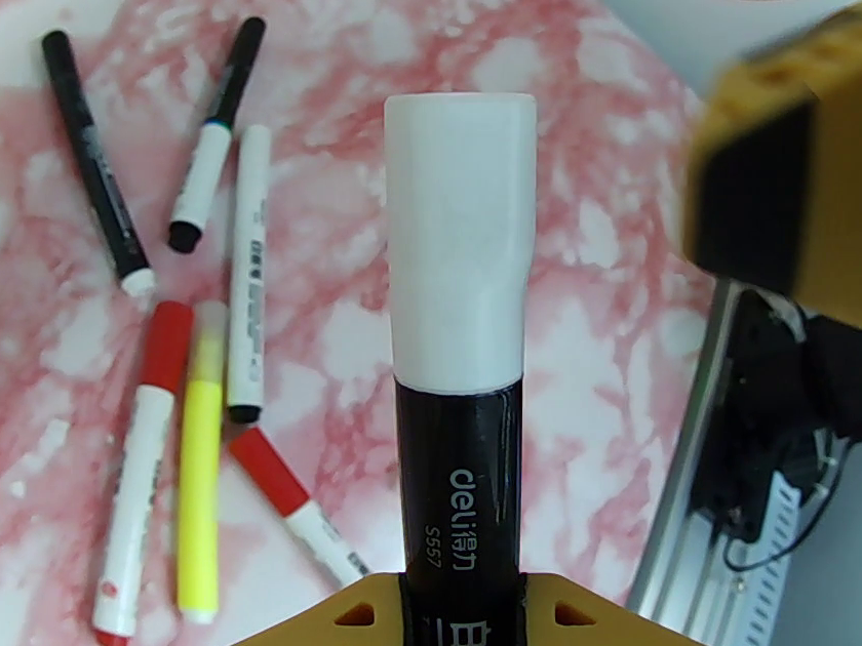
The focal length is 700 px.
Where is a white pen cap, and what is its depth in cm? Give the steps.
Pixel: (461, 153)
Opposite edges: (460, 93), (460, 394)
Size in pixels = 394 − 93 = 301 px
Physical size ≈ 3.1 cm
Depth = focal length × physical size ÷ size in pixels = 700 × 3.1 ÷ 301 = 7.2 cm
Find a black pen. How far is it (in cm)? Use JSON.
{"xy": [191, 207], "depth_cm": 28.8}
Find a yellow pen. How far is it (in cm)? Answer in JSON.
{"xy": [200, 418], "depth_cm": 25.6}
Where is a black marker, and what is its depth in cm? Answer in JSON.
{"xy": [95, 174], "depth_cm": 26.8}
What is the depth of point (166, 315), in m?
0.27
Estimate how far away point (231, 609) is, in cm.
24.0
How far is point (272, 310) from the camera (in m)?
0.31
